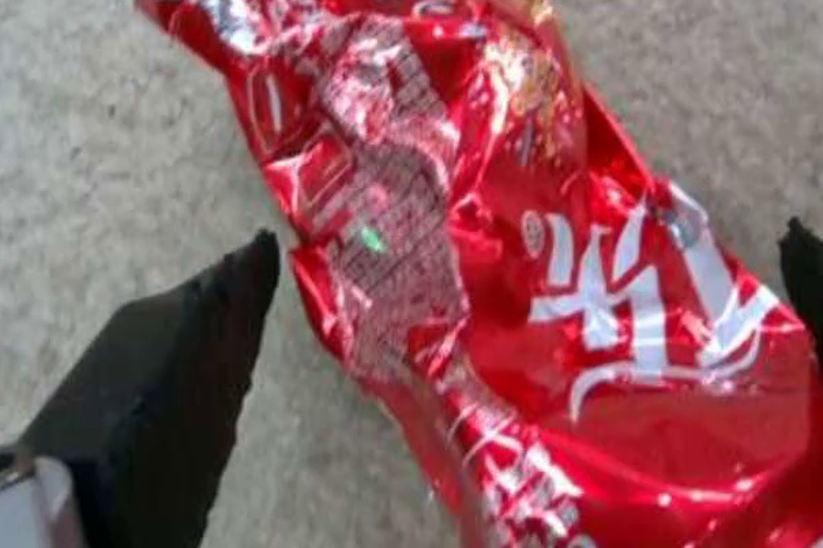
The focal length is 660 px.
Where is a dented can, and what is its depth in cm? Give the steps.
Location: (586, 323)
Endpoints: (306, 305), (624, 134)
Size in pixels = sqrt((624 - 306)**2 + (305 - 134)**2) = 361 px
Physical size ~ 5.8 cm
Distance from the camera = focal length * physical size / size in pixels = 660 * 5.8 / 361 = 10.6 cm
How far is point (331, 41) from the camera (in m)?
0.106
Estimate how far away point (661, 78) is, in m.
0.142
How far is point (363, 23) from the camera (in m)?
0.108
